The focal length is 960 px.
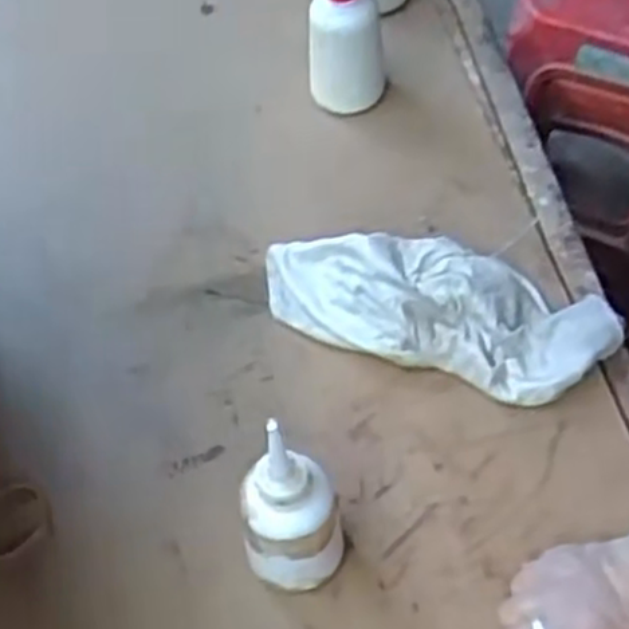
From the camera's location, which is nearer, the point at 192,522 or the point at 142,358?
the point at 192,522

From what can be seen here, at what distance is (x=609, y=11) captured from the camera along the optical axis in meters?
1.228

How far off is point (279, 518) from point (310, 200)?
1.146 ft

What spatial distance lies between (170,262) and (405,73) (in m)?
0.279

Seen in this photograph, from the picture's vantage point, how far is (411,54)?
89.6 centimetres

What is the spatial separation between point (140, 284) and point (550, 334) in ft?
1.055

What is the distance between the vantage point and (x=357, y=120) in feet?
2.789

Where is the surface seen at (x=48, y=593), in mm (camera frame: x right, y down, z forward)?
(-172, 181, 606)

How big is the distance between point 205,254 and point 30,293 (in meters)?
0.148

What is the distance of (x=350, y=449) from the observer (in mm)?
667

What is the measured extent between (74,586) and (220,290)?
0.258 meters

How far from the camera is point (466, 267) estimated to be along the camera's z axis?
0.699 metres

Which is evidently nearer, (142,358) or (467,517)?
(467,517)

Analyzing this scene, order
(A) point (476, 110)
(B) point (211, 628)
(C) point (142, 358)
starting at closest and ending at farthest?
(B) point (211, 628)
(C) point (142, 358)
(A) point (476, 110)

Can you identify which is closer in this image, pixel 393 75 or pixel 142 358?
pixel 142 358

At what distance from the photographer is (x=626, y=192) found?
178.5 centimetres

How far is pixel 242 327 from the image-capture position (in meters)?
0.727

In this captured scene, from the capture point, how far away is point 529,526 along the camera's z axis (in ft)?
2.085

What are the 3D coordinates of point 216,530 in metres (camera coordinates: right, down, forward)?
(-0.065, 0.143, 0.626)

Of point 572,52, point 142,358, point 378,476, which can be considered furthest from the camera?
point 572,52

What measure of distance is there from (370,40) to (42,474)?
43.4 cm

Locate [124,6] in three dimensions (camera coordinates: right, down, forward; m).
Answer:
(-0.186, -0.299, 0.961)

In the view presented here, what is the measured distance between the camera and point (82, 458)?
2.227 ft
